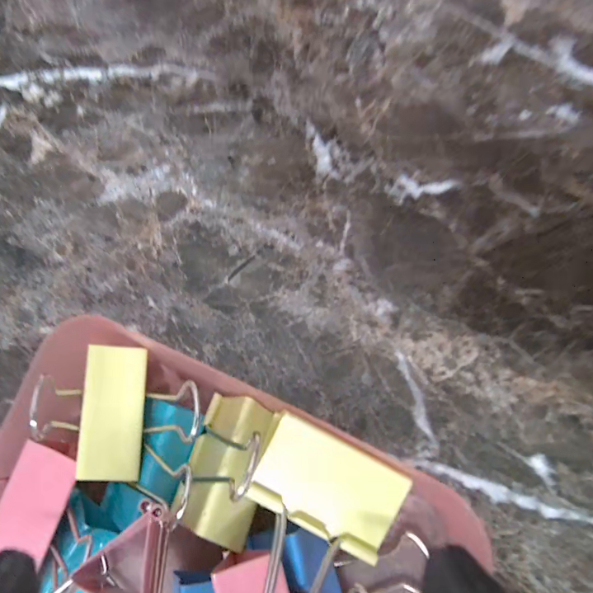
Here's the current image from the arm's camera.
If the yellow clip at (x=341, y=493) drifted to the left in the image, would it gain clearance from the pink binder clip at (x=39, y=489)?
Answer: no
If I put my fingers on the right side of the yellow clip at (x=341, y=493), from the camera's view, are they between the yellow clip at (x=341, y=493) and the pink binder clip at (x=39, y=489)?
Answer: no
